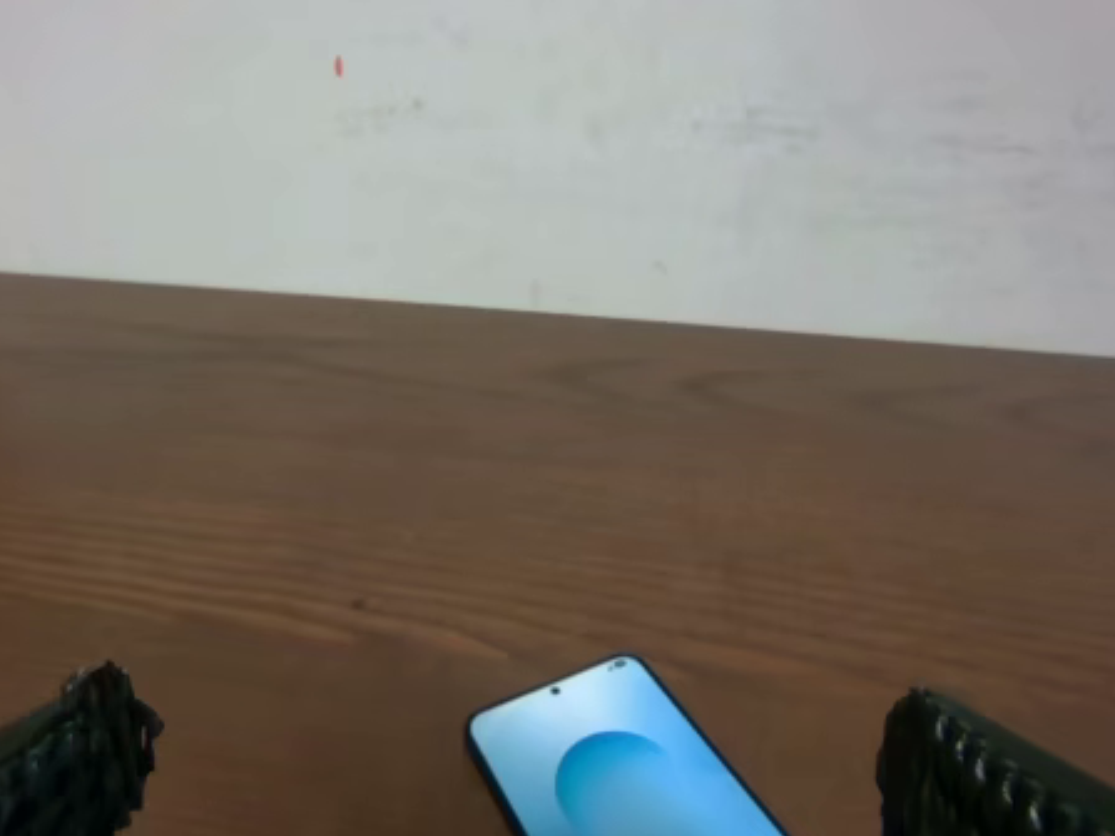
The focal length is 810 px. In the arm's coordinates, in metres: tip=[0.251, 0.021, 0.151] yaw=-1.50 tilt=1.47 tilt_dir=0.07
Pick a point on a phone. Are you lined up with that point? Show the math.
Phone: at (633, 809)
Where the gripper would land if lowered straight down: below the picture
Error right in the picture ≈ 0.045 m
Error up in the picture ≈ 0.095 m
Picture right, in the arm's axes = (cos(yaw), sin(yaw)) = (cos(-1.50), sin(-1.50)) = (0.071, -0.997)
Picture up, in the arm's axes = (-sin(yaw), cos(yaw)) = (0.997, 0.071)
Move = error right × picture right + error up × picture up = 0.045 × (0.071, -0.997) + 0.095 × (0.997, 0.071) = (0.098, -0.038) m
Goal = tip + move = (0.251, 0.021) + (0.098, -0.038) = (0.349, -0.017) m
Distance to move = √(0.098² + (-0.038)²) = 0.105 m
Lined up (within 0.02 m)? 0.105 ≥ 0.02, so no
